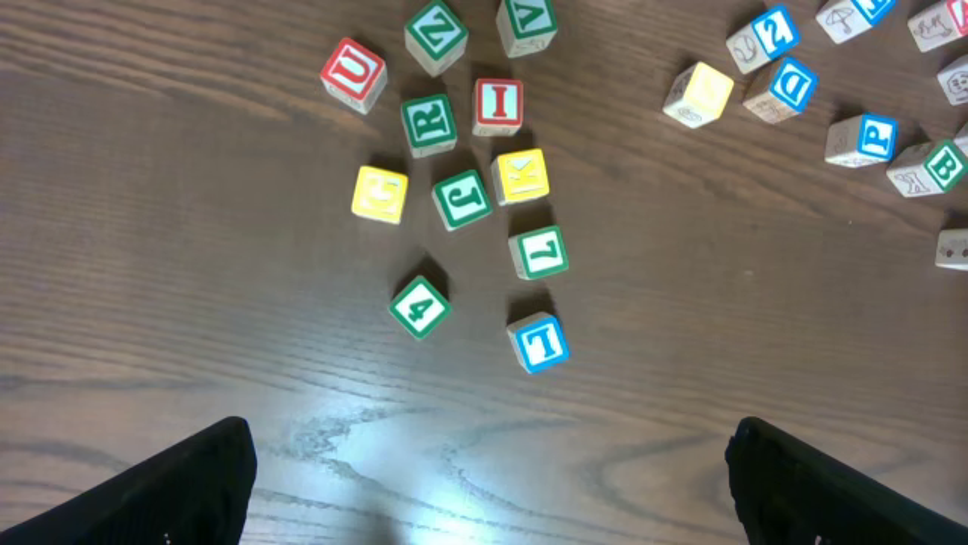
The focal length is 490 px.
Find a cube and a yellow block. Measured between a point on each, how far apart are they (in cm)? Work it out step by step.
Cube: at (516, 31), depth ≈ 31.5 cm
Yellow block: at (381, 183), depth ≈ 30.8 cm
Difference in the image plane ≈ 13.1 cm
Depth difference = 31.5 - 30.8 = 0.7 cm
Straight-line distance = √(difference in the image plane² + depth difference²) = √(13.1² + 0.7²) = 13.1 cm
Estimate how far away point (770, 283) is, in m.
0.38
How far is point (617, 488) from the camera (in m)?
0.37
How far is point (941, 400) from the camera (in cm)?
40.7
